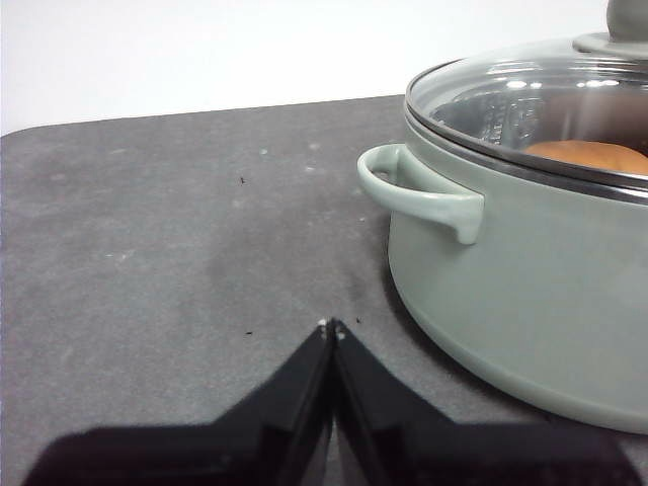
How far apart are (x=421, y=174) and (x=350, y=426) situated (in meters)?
0.15

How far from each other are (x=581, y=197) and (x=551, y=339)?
66mm

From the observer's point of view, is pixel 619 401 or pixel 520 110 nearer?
pixel 619 401

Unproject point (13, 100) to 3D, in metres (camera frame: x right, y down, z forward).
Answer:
(-0.467, -0.210, 0.676)

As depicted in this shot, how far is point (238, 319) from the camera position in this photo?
314 mm

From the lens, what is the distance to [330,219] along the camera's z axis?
1.395 feet

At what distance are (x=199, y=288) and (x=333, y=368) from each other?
0.26 metres

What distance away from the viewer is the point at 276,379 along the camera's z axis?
0.312 ft

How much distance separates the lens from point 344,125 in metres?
0.65

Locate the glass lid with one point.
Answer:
[537, 101]

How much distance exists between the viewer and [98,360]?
0.938ft

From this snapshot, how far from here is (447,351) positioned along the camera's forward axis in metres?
0.25

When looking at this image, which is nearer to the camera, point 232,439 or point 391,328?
point 232,439

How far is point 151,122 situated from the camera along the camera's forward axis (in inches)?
27.25

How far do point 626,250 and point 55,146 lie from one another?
67.3 centimetres

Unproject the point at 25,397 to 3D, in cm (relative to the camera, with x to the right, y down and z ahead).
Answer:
(-17.5, 8.8, 26.4)

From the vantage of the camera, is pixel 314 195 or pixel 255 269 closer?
pixel 255 269

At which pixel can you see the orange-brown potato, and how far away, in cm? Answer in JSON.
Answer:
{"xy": [592, 154], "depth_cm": 30.4}

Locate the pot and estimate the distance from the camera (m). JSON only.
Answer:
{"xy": [527, 274], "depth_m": 0.195}

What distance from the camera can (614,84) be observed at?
329 millimetres
